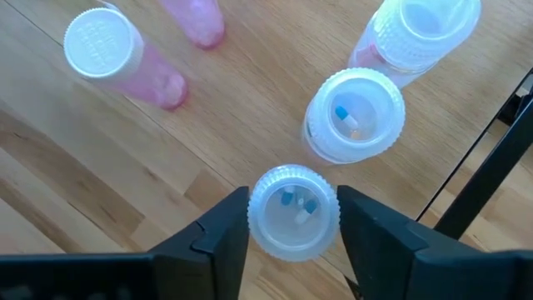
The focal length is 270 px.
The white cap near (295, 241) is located 0.7 inches from the end effector's fingertips.
